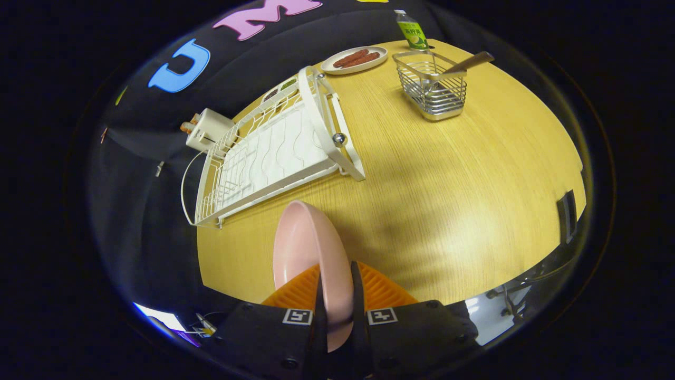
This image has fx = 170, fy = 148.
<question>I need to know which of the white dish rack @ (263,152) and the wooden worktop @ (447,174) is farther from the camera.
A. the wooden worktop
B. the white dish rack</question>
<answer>B</answer>
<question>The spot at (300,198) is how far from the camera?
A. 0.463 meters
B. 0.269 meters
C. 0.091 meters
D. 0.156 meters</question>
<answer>B</answer>
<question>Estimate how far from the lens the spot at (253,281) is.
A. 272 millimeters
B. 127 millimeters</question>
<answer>A</answer>
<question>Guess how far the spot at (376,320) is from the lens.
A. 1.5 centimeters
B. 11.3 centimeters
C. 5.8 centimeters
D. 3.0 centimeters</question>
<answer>C</answer>
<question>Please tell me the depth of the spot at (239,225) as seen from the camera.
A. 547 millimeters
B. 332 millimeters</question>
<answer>B</answer>
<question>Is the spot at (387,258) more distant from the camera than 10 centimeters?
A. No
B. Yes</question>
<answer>B</answer>
